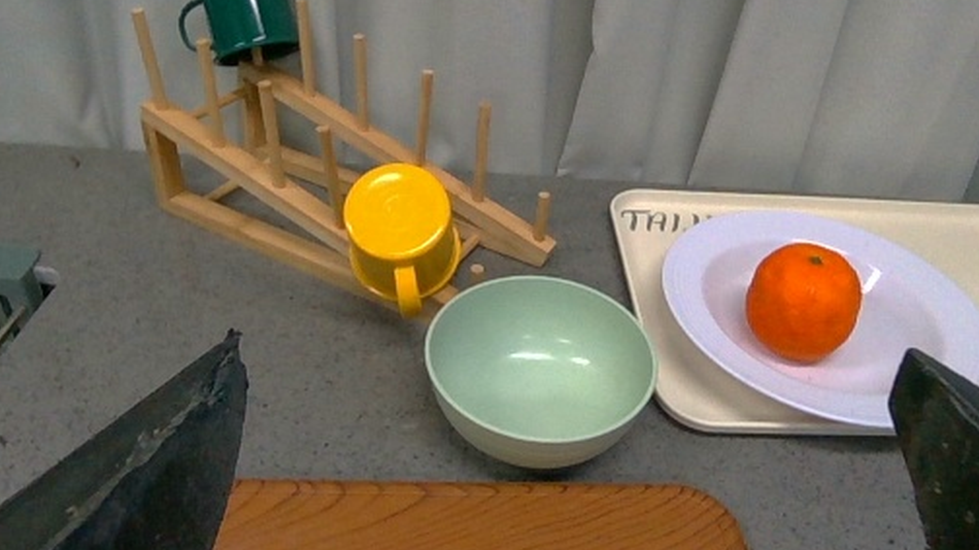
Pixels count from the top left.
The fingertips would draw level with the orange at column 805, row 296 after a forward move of 333 mm.
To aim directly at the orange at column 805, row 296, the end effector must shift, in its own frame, down.
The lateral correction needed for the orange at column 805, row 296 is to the right.
